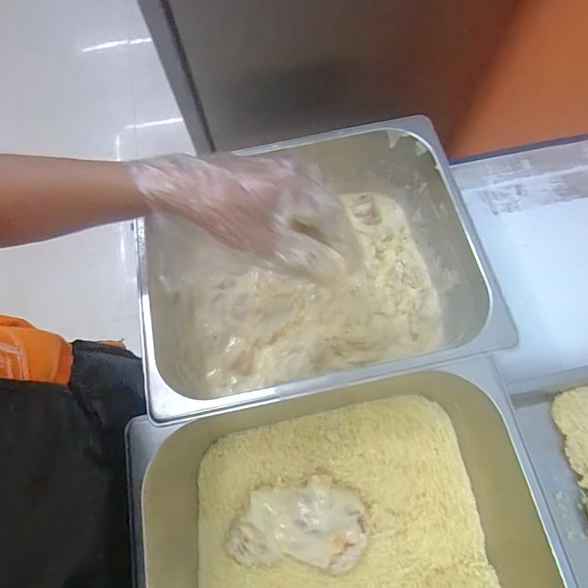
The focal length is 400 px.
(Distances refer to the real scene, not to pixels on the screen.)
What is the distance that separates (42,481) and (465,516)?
38.1 centimetres

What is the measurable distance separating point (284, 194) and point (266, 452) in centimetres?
29.4

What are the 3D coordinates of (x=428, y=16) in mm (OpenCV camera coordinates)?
(279, -579, 838)

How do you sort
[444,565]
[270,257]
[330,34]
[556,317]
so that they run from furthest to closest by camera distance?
[330,34], [556,317], [444,565], [270,257]

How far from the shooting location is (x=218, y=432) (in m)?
0.45

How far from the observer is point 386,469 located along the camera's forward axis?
1.372ft

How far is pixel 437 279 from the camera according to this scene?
0.45 m

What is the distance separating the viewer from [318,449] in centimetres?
44.4

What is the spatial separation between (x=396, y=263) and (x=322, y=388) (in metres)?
0.21

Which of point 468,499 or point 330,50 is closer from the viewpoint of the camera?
point 468,499

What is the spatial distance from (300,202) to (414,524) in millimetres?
343

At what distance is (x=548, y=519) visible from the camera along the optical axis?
41.7cm

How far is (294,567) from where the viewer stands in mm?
404

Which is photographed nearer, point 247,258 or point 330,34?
point 247,258

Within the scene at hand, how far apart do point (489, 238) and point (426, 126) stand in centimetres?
18.5

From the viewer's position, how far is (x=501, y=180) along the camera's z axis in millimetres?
560

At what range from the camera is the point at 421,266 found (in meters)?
0.47

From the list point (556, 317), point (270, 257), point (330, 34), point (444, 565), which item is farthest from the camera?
point (330, 34)

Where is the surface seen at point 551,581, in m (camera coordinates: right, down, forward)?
(0.245, 0.273, 0.382)

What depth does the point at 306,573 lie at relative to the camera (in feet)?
1.32

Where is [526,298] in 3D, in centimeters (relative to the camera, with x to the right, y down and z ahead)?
(29.3, 0.5, 50.8)

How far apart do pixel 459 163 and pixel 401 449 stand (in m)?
0.41

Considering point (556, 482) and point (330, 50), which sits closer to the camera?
point (556, 482)
